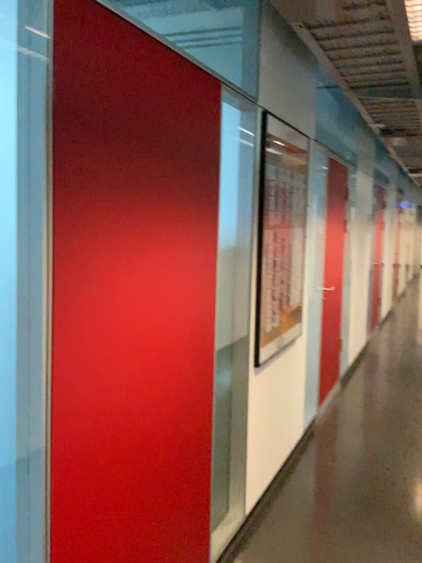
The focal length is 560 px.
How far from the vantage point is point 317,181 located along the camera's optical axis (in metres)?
4.26

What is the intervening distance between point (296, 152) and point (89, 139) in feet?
7.11

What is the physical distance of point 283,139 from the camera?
10.2 feet

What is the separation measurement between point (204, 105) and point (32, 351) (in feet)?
4.04

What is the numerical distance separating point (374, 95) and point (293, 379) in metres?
1.90

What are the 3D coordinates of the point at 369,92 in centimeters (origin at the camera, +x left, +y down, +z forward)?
(-91, -109, 317)

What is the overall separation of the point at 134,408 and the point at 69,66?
103cm

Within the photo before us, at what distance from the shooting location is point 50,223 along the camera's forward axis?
1.34 metres

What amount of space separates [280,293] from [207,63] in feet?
4.34

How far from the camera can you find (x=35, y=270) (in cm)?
135

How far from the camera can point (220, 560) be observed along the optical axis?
8.68ft

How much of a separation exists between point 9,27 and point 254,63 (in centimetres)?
162

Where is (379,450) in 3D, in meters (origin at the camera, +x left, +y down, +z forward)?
(-1.16, 1.16, 3.88)

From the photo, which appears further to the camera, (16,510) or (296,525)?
(296,525)

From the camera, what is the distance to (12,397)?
4.55ft

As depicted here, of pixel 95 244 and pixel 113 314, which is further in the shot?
pixel 113 314

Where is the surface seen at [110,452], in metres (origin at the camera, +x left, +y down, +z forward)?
(0.30, 0.51, 1.69)

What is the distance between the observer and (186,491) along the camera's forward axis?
226 cm

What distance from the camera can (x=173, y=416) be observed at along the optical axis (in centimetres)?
209

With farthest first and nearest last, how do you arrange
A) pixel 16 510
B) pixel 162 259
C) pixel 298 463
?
pixel 298 463 → pixel 162 259 → pixel 16 510

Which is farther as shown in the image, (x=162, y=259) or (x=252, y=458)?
(x=252, y=458)

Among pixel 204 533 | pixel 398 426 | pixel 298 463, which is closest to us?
pixel 204 533

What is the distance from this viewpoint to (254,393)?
9.79ft
